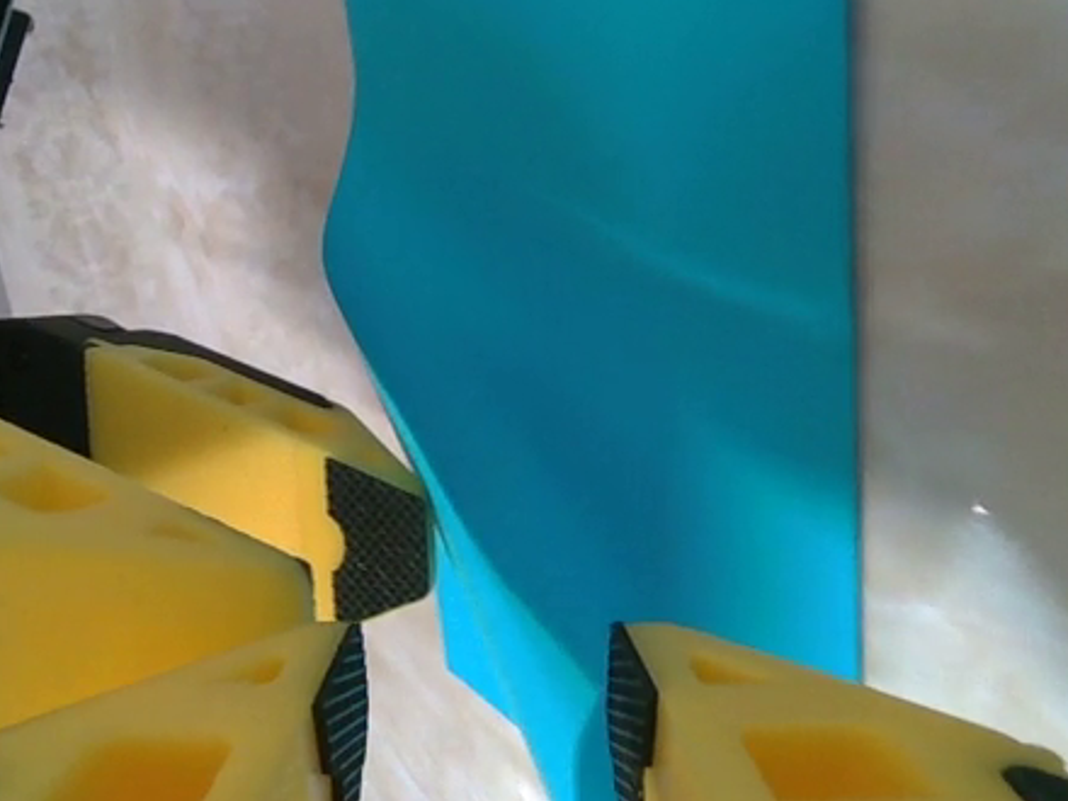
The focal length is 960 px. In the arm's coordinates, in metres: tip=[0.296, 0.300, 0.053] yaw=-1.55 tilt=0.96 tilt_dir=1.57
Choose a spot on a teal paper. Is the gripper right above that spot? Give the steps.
Teal paper: at (593, 258)
Going straight down, the gripper lands at: (771, 512)
Error right in the picture ≈ -0.034 m
Error up in the picture ≈ 0.023 m
Picture right, in the arm's axes = (cos(yaw), sin(yaw)) = (cos(-1.55), sin(-1.55)) = (0.021, -1.000)
Picture up, in the arm's axes = (-sin(yaw), cos(yaw)) = (1.000, 0.021)
Move = error right * picture right + error up * picture up = -0.034 * (0.021, -1.000) + 0.023 * (1.000, 0.021) = (0.022, 0.034) m
New position = tip + move = (0.296, 0.300) + (0.022, 0.034) = (0.318, 0.334) m
Length of the move = sqrt(0.022^2 + 0.034^2) = 0.040 m
Lined up (within 0.02 m)? 0.040 >= 0.02, so no
